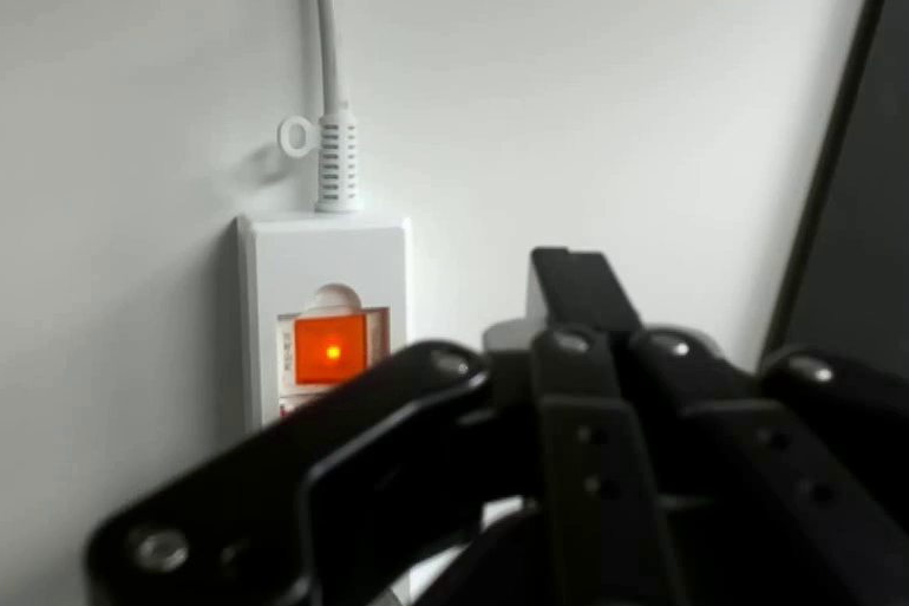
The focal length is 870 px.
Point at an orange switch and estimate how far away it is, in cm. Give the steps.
Position in the image: (331, 336)
Edges: (295, 351), (364, 348)
Size in pixels = √((364 - 295)² + (351 - 348)²) = 69 px
True size ≈ 2.1 cm
Depth = focal length · true size / size in pixels = 870 · 2.1 / 69 = 26.5 cm
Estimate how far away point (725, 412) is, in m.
0.103
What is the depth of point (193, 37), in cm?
26.6
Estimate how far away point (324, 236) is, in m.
0.248
